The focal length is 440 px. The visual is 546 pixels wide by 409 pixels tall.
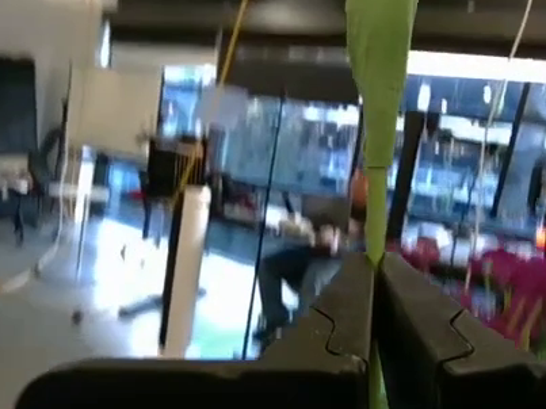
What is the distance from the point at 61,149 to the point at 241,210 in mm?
2540

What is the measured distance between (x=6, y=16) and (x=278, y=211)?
2.839 metres

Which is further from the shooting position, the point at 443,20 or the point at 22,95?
the point at 22,95

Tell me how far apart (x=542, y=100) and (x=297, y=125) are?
1911 mm

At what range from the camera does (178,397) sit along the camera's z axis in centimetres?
3.7

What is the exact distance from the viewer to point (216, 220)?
251.5cm

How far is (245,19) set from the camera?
12.591ft

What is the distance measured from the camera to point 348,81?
137.87 inches

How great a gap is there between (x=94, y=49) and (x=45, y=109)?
74.7cm

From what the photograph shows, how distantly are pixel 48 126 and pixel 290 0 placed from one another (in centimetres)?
249.1

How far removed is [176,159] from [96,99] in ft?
6.877

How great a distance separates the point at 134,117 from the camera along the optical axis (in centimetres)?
415.7

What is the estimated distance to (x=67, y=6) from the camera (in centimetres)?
413.6

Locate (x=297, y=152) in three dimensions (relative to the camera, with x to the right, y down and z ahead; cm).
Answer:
(22.1, -44.8, 376.8)

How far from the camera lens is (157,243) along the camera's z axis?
165.53 inches

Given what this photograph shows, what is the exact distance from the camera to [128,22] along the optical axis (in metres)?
4.428

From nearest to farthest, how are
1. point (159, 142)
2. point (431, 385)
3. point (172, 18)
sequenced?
point (431, 385), point (159, 142), point (172, 18)

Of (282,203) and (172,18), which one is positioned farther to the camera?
(172,18)

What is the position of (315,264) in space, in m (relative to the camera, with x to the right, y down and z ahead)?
(0.265, 0.369, 2.690)

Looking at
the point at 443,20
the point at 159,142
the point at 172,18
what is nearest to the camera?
the point at 159,142

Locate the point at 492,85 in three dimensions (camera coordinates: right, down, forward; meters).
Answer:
(1.637, -0.888, 3.059)

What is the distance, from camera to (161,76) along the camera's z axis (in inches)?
161.22

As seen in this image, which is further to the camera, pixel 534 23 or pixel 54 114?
pixel 54 114
